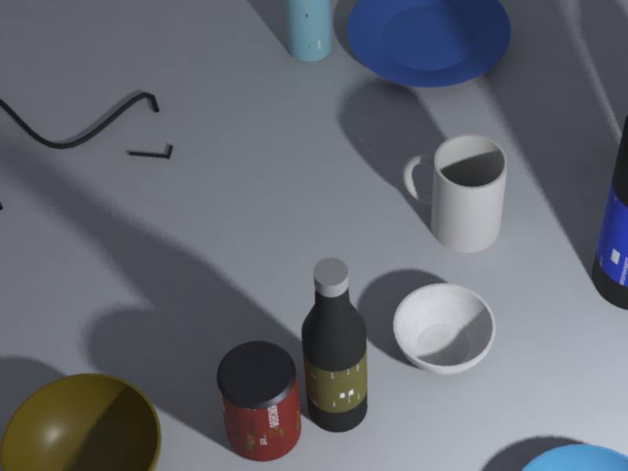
I want to know how far the bowl seen at (444,328) is from the camera. Roughly is fine. ~1.4 m
Looking at this photo, what's the depth of the spot at pixel (191,20)? Roughly is fine. ~1.7 m
how far away is the bottle seen at (334,352) from the camera in this shot
Roughly is fine. ~1.2 m
